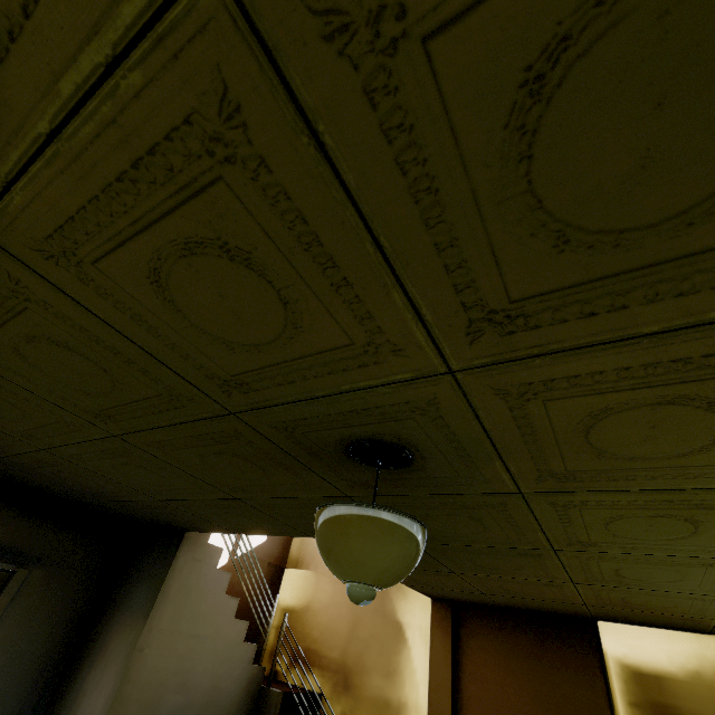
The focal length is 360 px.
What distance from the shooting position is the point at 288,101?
2.04 feet

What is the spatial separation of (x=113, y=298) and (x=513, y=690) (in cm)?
571

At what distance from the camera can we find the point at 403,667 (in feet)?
15.9

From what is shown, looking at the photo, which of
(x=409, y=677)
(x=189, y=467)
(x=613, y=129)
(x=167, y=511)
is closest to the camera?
(x=613, y=129)

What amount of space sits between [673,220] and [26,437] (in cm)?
340

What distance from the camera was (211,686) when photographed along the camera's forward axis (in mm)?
4105

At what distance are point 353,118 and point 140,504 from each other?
157 inches

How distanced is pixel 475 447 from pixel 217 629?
460 centimetres

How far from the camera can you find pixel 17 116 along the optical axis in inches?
28.5

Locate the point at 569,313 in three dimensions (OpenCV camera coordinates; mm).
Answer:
(514, -107, 868)

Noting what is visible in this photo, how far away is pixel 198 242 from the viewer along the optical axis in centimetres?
89

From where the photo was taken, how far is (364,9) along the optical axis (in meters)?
0.52

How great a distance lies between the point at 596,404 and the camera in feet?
3.67

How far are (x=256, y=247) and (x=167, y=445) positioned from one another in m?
1.65

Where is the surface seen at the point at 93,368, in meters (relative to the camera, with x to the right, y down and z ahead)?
(-1.10, 0.04, 1.49)

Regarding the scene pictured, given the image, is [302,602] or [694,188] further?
[302,602]

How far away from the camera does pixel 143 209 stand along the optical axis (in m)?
0.84

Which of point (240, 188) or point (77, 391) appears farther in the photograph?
point (77, 391)

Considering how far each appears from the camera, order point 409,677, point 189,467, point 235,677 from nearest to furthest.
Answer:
point 189,467 → point 235,677 → point 409,677

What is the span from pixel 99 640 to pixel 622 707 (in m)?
5.55

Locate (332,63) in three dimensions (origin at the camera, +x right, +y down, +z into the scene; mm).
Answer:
(-40, -470, 570)

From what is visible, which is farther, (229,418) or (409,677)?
(409,677)

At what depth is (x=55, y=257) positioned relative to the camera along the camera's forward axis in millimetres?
1021
